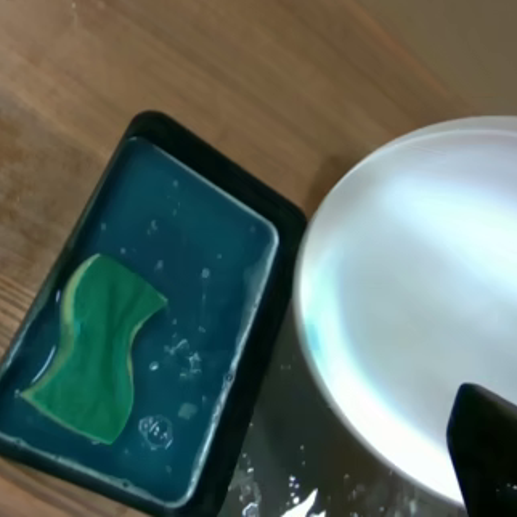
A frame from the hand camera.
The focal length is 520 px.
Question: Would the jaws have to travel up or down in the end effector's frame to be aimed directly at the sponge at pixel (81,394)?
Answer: In the end effector's frame, pointing straight at the sponge at pixel (81,394) requires the gripper to move down.

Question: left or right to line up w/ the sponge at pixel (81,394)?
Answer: For alignment with the sponge at pixel (81,394), the direction of travel is left.

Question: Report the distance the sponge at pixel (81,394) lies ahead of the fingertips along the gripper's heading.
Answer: The axial distance from the jaws to the sponge at pixel (81,394) is 20.8 centimetres.

